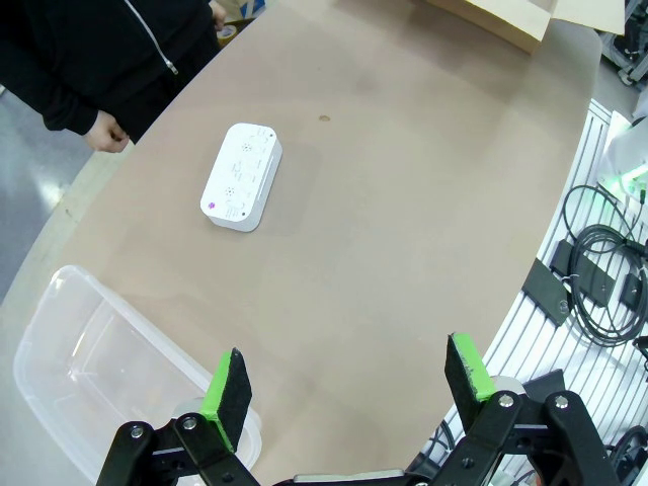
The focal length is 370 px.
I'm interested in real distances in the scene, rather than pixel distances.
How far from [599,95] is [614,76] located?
30.6 centimetres

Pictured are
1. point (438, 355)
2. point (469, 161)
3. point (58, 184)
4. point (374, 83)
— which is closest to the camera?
point (438, 355)

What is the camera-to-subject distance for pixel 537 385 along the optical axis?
0.518 m

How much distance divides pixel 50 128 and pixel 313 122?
51.1 centimetres

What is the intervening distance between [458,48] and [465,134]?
0.590ft

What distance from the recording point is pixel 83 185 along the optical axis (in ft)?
5.040

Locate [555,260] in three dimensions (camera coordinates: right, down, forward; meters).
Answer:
(0.419, 0.024, 0.569)

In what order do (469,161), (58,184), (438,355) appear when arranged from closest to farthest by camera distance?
(438,355), (469,161), (58,184)

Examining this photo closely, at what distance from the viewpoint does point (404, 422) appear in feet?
1.339

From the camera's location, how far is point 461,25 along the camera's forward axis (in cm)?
54.4

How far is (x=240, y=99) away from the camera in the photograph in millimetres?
529

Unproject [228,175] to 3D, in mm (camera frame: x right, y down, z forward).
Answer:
(-119, -91, 447)

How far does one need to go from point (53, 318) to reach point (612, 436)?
97.5 centimetres

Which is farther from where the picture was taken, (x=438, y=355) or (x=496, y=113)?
(x=496, y=113)

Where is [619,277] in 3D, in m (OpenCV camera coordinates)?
(0.589, 0.060, 0.557)

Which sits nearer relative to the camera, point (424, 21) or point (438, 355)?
point (438, 355)

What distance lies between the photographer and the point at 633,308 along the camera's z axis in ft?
1.752

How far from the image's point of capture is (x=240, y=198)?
0.439 meters

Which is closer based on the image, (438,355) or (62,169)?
(438,355)

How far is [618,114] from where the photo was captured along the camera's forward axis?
0.632 meters

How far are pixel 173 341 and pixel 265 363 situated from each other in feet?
0.423

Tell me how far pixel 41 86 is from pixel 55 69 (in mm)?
39

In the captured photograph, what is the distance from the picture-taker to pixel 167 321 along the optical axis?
0.455 m
